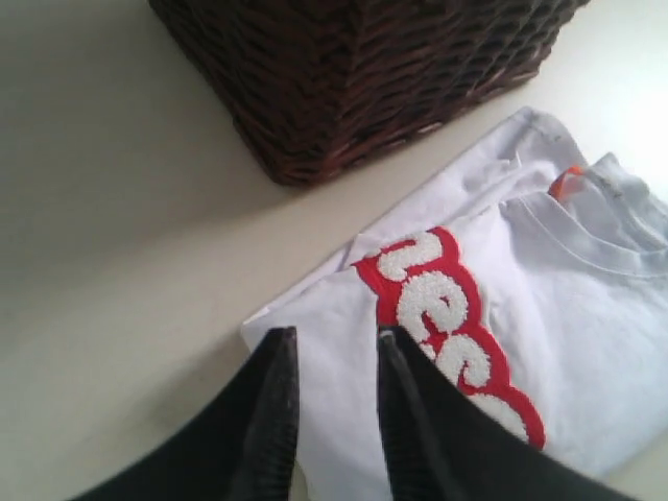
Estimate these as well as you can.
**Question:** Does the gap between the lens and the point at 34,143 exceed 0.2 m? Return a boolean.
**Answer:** True

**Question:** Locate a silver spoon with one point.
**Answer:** Not in frame.

